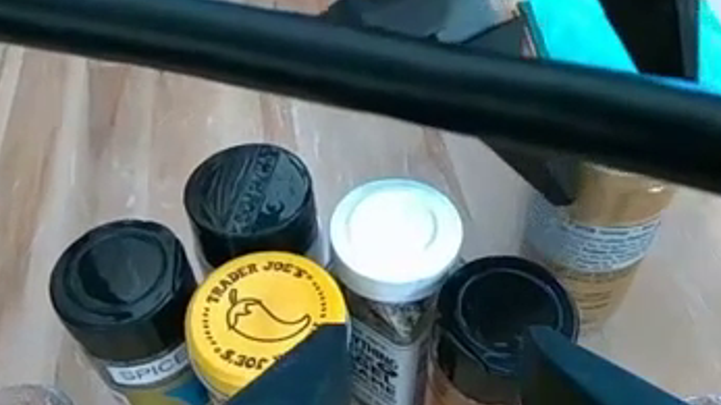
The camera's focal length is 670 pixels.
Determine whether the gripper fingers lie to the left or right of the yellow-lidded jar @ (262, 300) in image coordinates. right
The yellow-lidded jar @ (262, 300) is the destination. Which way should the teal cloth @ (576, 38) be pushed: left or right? left
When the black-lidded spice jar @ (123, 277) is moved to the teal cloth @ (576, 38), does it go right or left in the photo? right
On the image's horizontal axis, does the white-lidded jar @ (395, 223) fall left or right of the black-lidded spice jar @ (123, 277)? right
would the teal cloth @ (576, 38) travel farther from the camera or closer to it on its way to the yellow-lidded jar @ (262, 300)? closer
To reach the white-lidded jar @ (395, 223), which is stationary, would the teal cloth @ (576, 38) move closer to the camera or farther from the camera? closer
